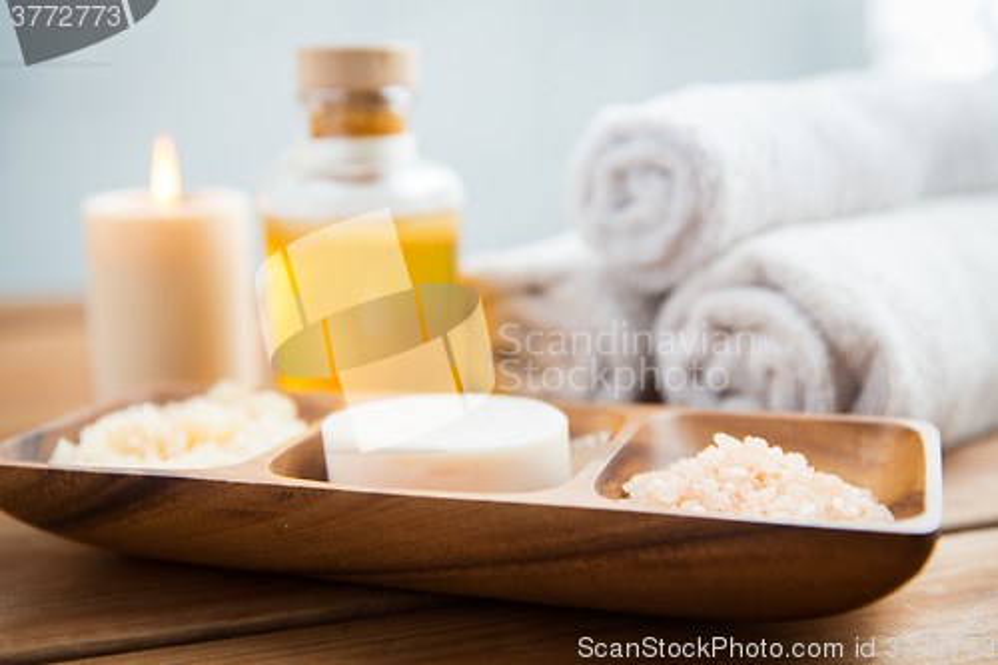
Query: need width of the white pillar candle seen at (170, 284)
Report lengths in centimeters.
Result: 6.6 centimeters
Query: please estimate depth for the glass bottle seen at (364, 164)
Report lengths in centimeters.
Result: 52.8 centimeters
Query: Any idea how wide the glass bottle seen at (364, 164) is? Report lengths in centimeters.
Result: 6.7 centimeters
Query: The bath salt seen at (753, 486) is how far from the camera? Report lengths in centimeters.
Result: 38.8 centimeters
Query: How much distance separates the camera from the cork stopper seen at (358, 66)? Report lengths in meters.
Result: 0.503 meters
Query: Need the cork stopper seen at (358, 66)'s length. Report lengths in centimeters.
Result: 4.4 centimeters
